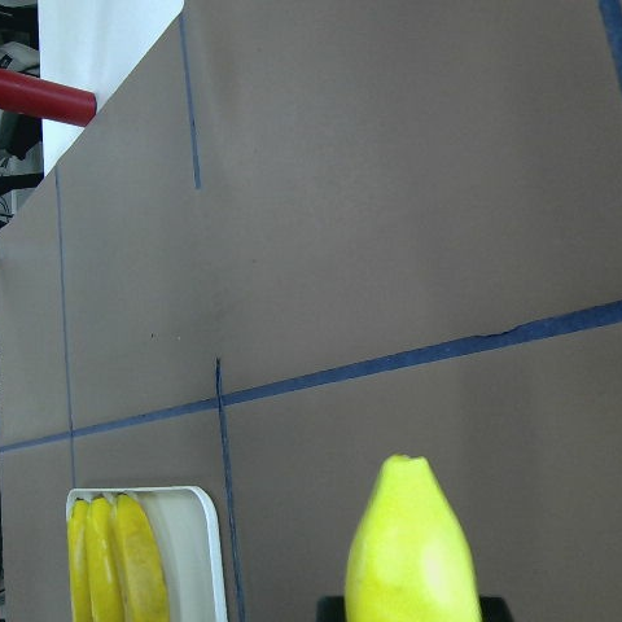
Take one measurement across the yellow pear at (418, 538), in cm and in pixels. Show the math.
Physical size ≈ 2.6 cm
Edge pixels: (354, 538), (464, 538)
Size in the image = 464 − 354 = 110 px
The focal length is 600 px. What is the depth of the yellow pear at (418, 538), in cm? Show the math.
Depth = focal length × physical size ÷ size in the image = 600 × 2.6 ÷ 110 = 14.2 cm
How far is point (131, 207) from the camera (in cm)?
69.1
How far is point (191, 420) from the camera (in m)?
0.581
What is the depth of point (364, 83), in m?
0.414
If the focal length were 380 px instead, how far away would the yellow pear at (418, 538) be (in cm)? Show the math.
Depth = focal length × physical size ÷ size in the image = 380 × 2.6 ÷ 110 = 9.0 cm
